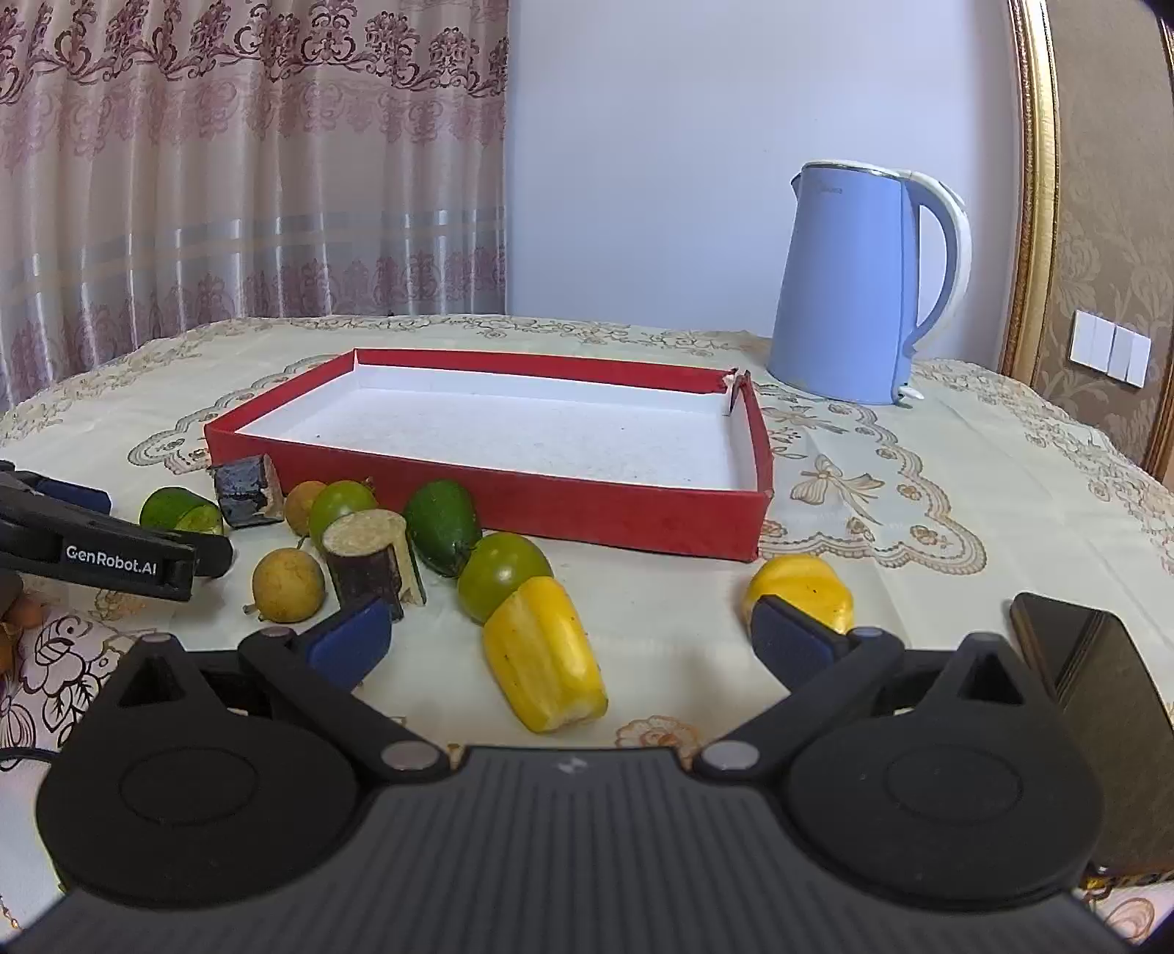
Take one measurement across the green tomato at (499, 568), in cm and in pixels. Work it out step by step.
Actual span ≈ 3.4 cm
Edges: (459, 597), (535, 544)
Apparent span = sqrt((535 - 459)^2 + (597 - 544)^2) = 93 px
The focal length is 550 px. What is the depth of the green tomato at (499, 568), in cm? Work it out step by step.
Distance = focal length * actual span / apparent span = 550 * 3.4 / 93 = 20.1 cm
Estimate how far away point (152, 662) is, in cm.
6.7
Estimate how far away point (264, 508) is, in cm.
24.0
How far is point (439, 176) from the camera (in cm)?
122.6
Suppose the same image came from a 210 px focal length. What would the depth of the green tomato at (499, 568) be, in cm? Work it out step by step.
Distance = focal length * actual span / apparent span = 210 * 3.4 / 93 = 7.7 cm
